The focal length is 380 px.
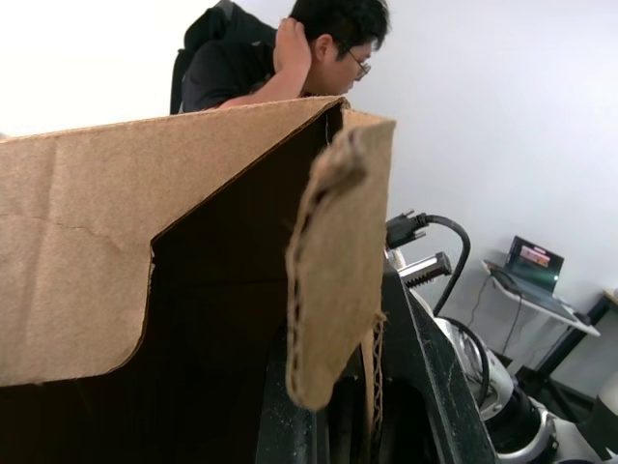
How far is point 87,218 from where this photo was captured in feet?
0.215

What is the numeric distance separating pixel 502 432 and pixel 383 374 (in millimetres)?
316

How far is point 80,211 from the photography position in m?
0.066

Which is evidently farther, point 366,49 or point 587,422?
point 366,49

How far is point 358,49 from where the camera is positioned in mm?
910

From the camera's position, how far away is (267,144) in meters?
0.064

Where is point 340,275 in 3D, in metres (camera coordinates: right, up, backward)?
(0.005, -0.007, -0.060)

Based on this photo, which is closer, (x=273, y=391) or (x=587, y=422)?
(x=273, y=391)

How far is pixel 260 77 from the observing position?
3.010ft

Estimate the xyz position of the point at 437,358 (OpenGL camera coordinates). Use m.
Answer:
(0.022, -0.022, -0.066)

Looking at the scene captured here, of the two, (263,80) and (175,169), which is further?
(263,80)

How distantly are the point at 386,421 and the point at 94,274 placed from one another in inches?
2.12

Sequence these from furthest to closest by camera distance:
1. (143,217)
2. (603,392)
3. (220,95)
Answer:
(220,95)
(603,392)
(143,217)

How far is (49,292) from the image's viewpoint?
0.064m

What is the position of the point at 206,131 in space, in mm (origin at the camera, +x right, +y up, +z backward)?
(-17, 16, -63)

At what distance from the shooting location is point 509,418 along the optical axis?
30.5cm

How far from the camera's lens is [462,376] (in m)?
0.065

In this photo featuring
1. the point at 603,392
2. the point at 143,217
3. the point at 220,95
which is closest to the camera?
the point at 143,217

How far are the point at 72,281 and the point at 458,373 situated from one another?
6.7 centimetres

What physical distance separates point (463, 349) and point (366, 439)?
28.5 centimetres

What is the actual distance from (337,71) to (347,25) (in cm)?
10.3

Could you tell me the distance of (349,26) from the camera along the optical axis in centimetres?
89.1
